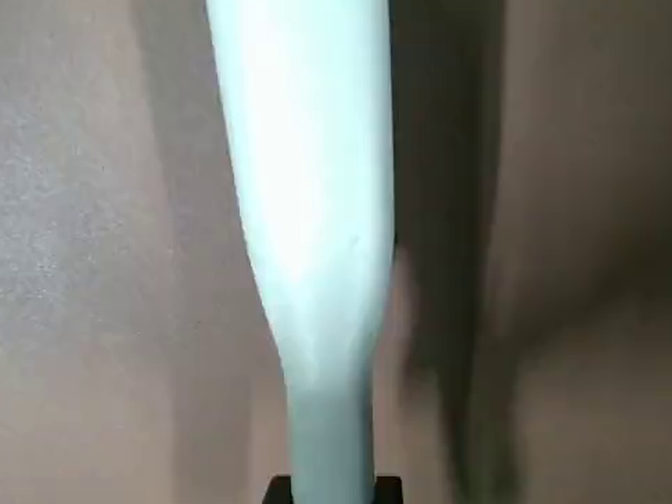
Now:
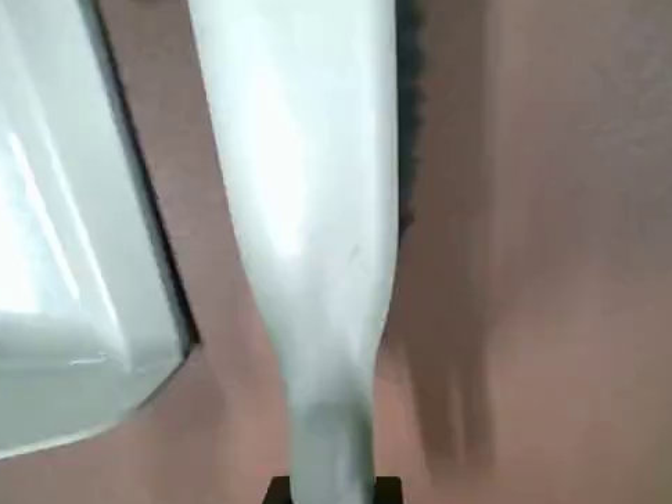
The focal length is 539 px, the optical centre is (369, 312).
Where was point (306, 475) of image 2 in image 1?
moved
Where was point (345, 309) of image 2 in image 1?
moved
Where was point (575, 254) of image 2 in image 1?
[102, 298]
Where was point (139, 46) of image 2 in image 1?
out of view
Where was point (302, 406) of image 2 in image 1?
moved
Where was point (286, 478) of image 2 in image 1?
on the gripper
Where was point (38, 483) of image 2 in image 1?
out of view
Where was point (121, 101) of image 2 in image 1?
out of view
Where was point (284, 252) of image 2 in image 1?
moved
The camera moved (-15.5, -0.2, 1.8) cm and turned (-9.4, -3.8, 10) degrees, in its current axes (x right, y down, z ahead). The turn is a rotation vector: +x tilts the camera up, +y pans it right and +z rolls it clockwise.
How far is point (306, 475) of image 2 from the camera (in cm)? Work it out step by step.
Same point in image 1: it moved, so can't triangulate
Estimated depth: about 13.1 cm
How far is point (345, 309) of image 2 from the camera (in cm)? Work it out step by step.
Same point in image 1: it moved, so can't triangulate
Estimated depth: about 12.6 cm
